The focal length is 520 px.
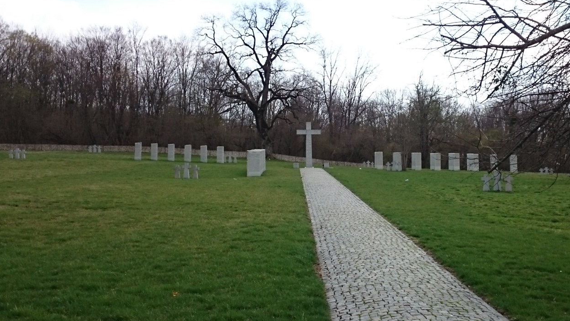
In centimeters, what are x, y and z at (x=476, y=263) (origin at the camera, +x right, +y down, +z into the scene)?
(318, 171, 833)

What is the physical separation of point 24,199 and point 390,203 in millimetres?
11048

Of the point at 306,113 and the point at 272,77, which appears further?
the point at 306,113

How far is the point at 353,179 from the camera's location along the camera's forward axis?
27048mm

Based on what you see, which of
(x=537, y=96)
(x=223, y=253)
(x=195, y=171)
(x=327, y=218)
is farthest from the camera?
(x=195, y=171)

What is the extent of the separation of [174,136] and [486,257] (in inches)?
2060

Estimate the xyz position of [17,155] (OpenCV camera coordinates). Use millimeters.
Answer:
(-16958, -378, 35178)

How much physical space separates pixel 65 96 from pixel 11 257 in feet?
190

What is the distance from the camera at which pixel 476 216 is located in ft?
45.8

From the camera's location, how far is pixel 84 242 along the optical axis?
9956 millimetres

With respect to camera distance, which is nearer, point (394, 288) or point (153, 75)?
point (394, 288)

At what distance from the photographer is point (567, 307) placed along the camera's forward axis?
19.8ft

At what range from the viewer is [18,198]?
1626 centimetres

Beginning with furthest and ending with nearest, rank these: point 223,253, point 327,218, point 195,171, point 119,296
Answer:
point 195,171 > point 327,218 > point 223,253 > point 119,296

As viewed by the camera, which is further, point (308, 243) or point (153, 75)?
point (153, 75)

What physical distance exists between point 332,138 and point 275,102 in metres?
8.12

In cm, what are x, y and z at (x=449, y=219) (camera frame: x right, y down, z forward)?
(433, 156, 1322)

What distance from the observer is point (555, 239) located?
1052 centimetres

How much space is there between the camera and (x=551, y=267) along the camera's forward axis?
8038 mm

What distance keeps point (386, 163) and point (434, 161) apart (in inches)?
450

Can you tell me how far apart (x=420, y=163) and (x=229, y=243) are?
30.2 meters

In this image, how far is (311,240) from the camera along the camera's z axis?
10368 millimetres

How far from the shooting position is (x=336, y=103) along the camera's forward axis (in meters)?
70.9
